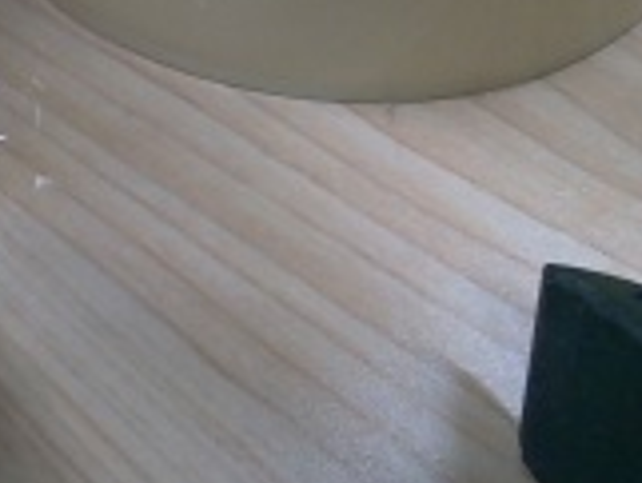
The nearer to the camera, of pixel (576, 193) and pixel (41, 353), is pixel (41, 353).
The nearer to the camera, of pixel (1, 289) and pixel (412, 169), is pixel (1, 289).
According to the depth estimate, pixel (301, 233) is 12 centimetres from the camera.
